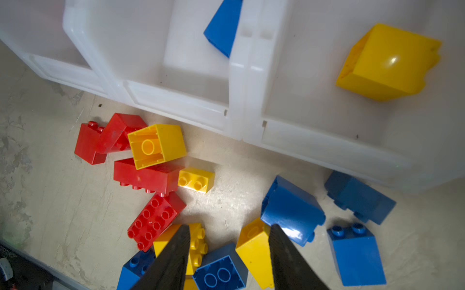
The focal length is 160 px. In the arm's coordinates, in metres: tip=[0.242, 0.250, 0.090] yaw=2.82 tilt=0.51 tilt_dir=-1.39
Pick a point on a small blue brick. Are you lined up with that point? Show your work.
Small blue brick: pixel (352, 194)
Spot straight below the gripper: (247, 192)
Offset right in the picture ≈ 0.081 m
Offset up in the picture ≈ 0.014 m
Picture right, in the arm's axes = (cos(yaw), sin(yaw)) = (cos(2.82), sin(2.82)) = (-0.949, 0.316)
Picture up, in the arm's axes = (-sin(yaw), cos(yaw)) = (-0.316, -0.949)
Move = offset right * picture right + offset up * picture up = 0.081 * (-0.949, 0.316) + 0.014 * (-0.316, -0.949) = (-0.081, 0.012) m
Goal = tip + move = (0.242, 0.250) + (-0.081, 0.012) = (0.161, 0.262) m
Length of the move = sqrt((-0.081)^2 + 0.012^2) = 0.082 m
Lined up (within 0.02 m)? 0.082 >= 0.02, so no
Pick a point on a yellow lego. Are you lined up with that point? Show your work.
Yellow lego: pixel (390, 61)
Spot straight below the gripper: (247, 192)
Offset right in the picture ≈ 0.098 m
Offset up in the picture ≈ 0.099 m
Picture right, in the arm's axes = (cos(yaw), sin(yaw)) = (cos(2.82), sin(2.82)) = (-0.949, 0.316)
Picture up, in the arm's axes = (-sin(yaw), cos(yaw)) = (-0.316, -0.949)
Move = offset right * picture right + offset up * picture up = 0.098 * (-0.949, 0.316) + 0.099 * (-0.316, -0.949) = (-0.124, -0.063) m
Goal = tip + move = (0.242, 0.250) + (-0.124, -0.063) = (0.118, 0.187) m
Length of the move = sqrt((-0.124)^2 + (-0.063)^2) = 0.139 m
Lined up (within 0.02 m)? 0.139 >= 0.02, so no
